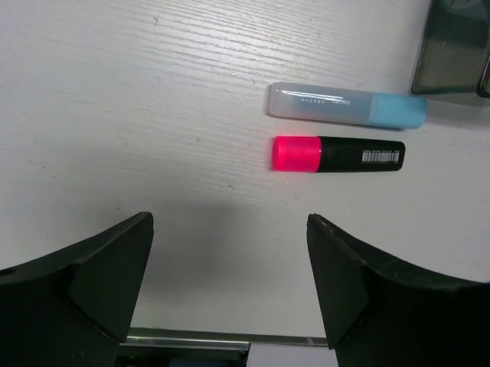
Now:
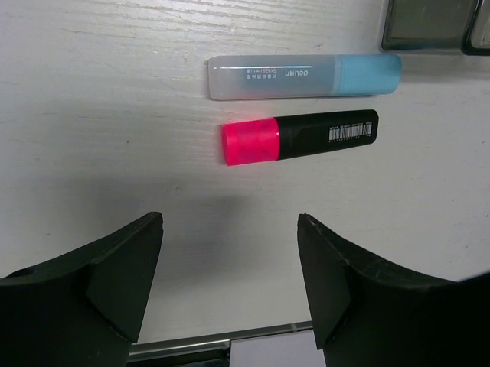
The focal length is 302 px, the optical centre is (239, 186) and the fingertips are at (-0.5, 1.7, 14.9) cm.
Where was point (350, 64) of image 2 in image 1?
[384, 101]
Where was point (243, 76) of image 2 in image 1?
[298, 99]
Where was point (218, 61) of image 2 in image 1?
[280, 85]
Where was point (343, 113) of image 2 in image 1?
[375, 141]
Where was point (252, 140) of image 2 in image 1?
[298, 151]
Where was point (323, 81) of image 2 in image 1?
[361, 111]
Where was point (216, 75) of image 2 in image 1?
[277, 96]
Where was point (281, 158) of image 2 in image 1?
[320, 171]
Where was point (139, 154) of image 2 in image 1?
[204, 152]
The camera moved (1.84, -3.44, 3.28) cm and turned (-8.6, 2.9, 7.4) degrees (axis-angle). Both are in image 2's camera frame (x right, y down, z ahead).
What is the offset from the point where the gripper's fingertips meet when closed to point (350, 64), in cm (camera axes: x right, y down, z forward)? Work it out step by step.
In image 1: (384, 101)
Lens distortion: small
Without the rotation = (384, 101) rotated by (8.6, -2.9, -7.4) degrees = (358, 34)
Shift in y = 34 - 64 = -30 px
Pixels from centre = 34 - 186 = -152 px
Depth = (focal length * move down - pixels from centre * move ahead) / shift = (302 * (-3.44) - (-152) * 3.28) / (-30) = (-1038.88 - (-498.56)) / (-30) = -540.32 / (-30) = 18.0 cm
Right of the camera ~ 6.7 cm
Down from the camera ~ -7.4 cm
Offset = (right, down, depth) - fingertips = (6.7, -7.4, 18.0) - (-0.5, 1.7, 14.9) = (7.2, -9.1, 3.1) cm
Would the fingertips close on that exact spot? no
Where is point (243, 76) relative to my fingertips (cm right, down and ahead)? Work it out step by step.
In image 1: (298, 99)
Lens distortion: small
Without the rotation = (298, 99) rotated by (8.6, -2.9, -7.4) degrees = (270, 42)
Shift in y = 42 - 76 = -34 px
Pixels from centre = 42 - 186 = -144 px
Depth = (focal length * move down - pixels from centre * move ahead) / shift = (302 * (-3.44) - (-144) * 3.28) / (-34) = (-1038.88 - (-472.32)) / (-34) = -566.56 / (-34) = 16.7 cm
Right of the camera = (x - centre x) * depth / focal length = (243 - 239) * 16.7 / 302 = 0.2 cm
Down from the camera = (y - centre y) * depth / focal length = (76 - 186) * 16.7 / 302 = -6.1 cm
Offset = (right, down, depth) - fingertips = (0.2, -6.1, 16.7) - (-0.5, 1.7, 14.9) = (0.7, -7.8, 1.8) cm
Would the fingertips close on that exact spot? no
